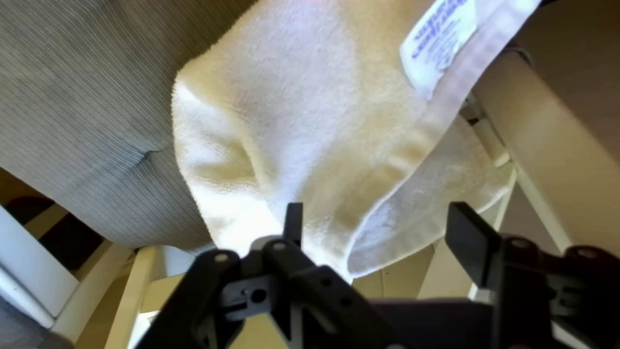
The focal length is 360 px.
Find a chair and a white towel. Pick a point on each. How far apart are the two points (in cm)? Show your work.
Chair: at (552, 146), depth ~ 16.3 cm
White towel: at (300, 106), depth ~ 18.0 cm
Gap across the image ~ 11.8 cm
Depth gap = 18.0 - 16.3 = 1.7 cm
Straight-line distance = sqrt(gap across the image**2 + depth gap**2) = sqrt(11.8**2 + 1.7**2) = 11.9 cm
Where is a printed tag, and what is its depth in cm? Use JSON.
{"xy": [441, 44], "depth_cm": 16.3}
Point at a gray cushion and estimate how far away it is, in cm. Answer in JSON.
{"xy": [97, 97], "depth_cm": 25.0}
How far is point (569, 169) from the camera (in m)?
0.154
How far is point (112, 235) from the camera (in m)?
0.329
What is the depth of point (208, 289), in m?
0.098
